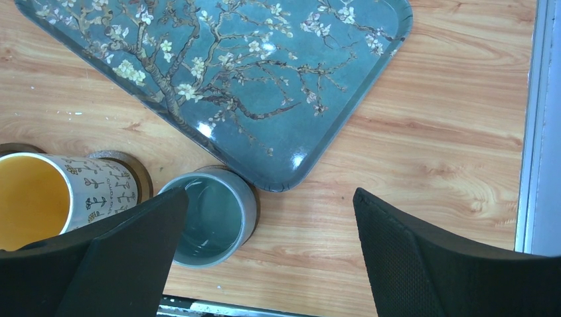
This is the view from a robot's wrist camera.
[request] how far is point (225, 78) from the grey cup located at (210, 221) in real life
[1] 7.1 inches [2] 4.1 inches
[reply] [1] 7.1 inches
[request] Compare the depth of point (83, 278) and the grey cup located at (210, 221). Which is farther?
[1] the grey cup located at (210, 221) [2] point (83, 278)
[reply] [1] the grey cup located at (210, 221)
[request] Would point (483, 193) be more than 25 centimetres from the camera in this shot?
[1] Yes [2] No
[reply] [1] Yes
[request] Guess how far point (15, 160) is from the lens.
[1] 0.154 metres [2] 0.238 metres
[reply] [2] 0.238 metres
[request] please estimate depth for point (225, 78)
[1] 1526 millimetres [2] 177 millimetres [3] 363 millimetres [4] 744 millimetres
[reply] [3] 363 millimetres
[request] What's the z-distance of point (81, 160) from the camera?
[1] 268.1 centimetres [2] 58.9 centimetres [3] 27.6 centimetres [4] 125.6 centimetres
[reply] [3] 27.6 centimetres
